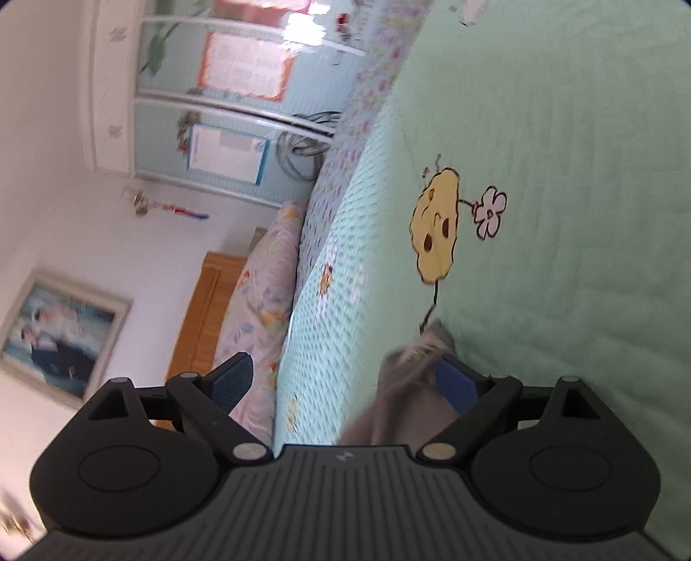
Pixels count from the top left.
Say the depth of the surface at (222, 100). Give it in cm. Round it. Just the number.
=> 193
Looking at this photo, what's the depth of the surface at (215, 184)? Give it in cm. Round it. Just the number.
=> 248
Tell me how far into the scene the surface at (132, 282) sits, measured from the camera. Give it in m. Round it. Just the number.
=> 1.78
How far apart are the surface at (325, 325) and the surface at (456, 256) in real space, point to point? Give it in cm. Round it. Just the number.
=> 37
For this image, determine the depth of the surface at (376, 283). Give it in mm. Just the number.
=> 352
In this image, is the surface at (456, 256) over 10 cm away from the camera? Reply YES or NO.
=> YES
